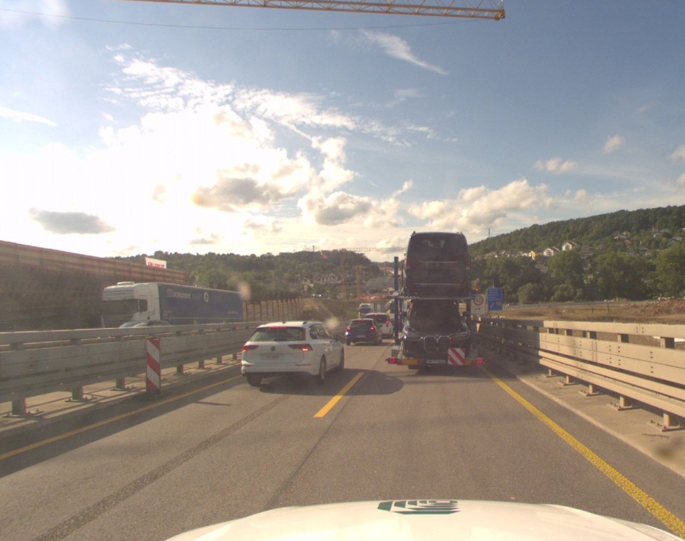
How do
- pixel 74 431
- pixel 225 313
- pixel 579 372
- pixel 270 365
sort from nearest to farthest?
1. pixel 74 431
2. pixel 579 372
3. pixel 270 365
4. pixel 225 313

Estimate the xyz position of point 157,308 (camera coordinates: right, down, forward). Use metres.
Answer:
(-11.71, 2.54, 33.75)

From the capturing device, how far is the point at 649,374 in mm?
5671

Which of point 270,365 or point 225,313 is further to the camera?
point 225,313

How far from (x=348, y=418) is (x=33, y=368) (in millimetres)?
5100

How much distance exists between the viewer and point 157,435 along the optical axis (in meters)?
6.71

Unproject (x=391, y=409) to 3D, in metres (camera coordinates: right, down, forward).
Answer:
(0.83, 2.24, 7.78)

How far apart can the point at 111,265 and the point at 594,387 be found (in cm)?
3762

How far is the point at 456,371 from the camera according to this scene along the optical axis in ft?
41.0

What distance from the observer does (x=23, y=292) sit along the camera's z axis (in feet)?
111

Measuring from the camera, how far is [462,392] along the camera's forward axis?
30.3ft

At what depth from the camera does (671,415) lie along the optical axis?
5.52 meters

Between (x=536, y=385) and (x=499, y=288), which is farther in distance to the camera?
(x=499, y=288)

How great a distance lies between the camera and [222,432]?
673 cm

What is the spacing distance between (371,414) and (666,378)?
419cm

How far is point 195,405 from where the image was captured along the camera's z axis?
9.10 metres

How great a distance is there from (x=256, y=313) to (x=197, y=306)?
1296 inches

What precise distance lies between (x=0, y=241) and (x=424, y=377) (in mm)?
27363

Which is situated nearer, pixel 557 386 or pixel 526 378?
pixel 557 386

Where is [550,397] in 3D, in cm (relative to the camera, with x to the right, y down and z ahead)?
(385, 228, 838)

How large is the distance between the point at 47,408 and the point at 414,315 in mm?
8716

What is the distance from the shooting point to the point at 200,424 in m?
7.38

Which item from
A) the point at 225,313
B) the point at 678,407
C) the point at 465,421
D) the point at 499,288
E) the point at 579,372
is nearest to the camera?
the point at 678,407
